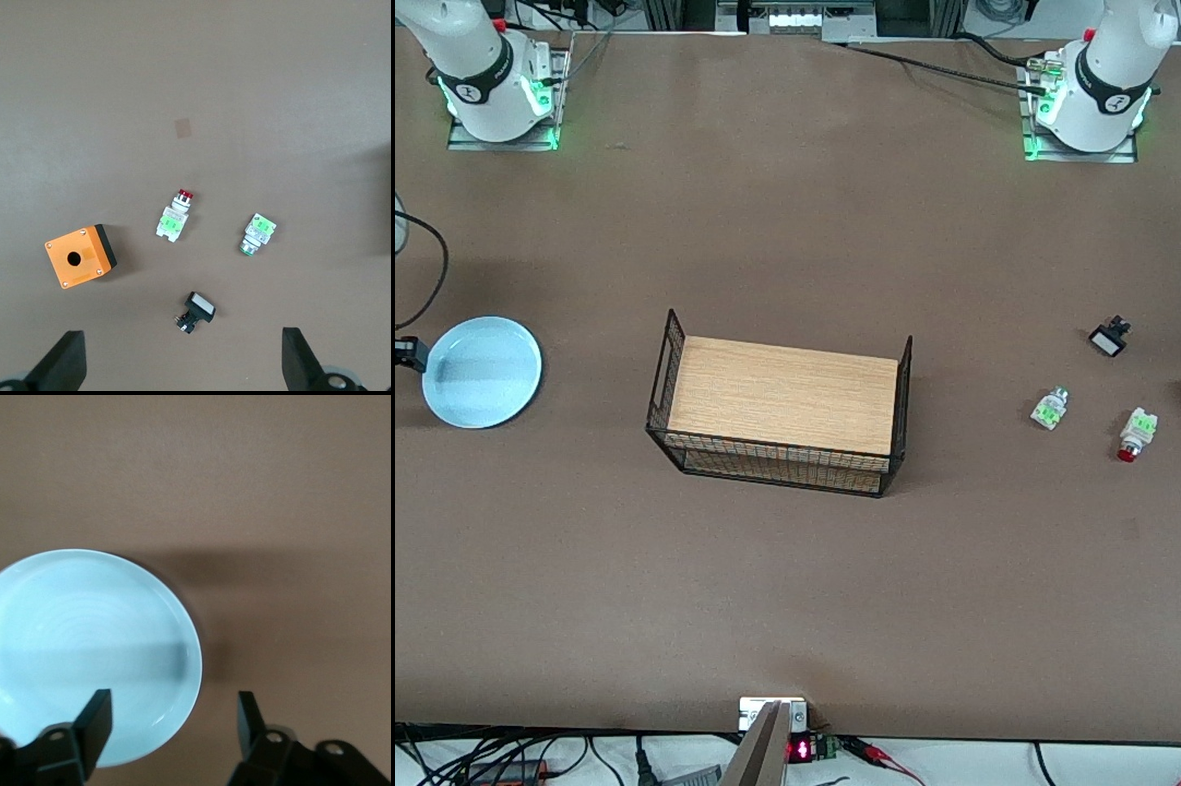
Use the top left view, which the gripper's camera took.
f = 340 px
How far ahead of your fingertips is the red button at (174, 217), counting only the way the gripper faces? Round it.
36 cm
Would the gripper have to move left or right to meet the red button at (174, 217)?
Left
